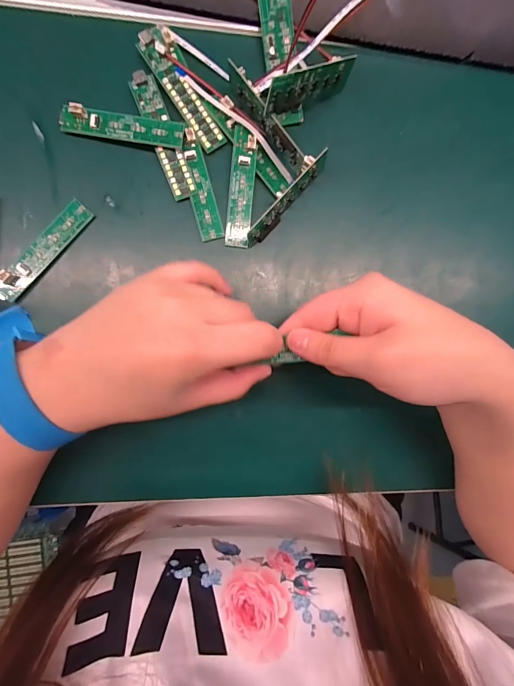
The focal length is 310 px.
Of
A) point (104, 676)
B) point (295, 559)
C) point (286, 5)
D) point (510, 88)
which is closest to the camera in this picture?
point (104, 676)

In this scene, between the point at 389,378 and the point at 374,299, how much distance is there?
4.0 cm

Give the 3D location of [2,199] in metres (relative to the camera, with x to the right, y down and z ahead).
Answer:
(-0.175, -0.099, 0.215)

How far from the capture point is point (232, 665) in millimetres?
149

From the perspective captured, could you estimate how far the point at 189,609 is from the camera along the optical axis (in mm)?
163

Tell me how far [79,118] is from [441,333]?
0.864ft

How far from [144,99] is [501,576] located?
1.374ft

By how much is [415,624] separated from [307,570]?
0.191 feet

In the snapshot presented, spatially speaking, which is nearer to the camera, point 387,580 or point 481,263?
point 387,580

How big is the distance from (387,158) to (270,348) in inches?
7.76

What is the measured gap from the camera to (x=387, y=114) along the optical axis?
24.3 centimetres

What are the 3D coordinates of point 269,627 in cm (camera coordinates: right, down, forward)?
(0.6, 14.8, 16.4)

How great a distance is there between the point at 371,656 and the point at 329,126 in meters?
0.331

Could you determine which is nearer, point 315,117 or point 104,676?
point 104,676

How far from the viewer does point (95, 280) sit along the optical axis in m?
0.225

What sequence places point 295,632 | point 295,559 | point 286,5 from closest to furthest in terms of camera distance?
point 295,632 → point 295,559 → point 286,5

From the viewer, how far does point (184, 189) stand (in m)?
0.226

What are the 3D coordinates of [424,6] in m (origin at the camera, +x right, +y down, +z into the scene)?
(0.127, -0.255, 0.238)

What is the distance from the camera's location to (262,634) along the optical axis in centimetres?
16.1

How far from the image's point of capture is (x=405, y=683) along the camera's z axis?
0.145 metres

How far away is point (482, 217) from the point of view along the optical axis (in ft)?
0.832

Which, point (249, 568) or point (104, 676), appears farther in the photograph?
point (249, 568)

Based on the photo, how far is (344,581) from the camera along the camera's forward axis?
0.596 feet
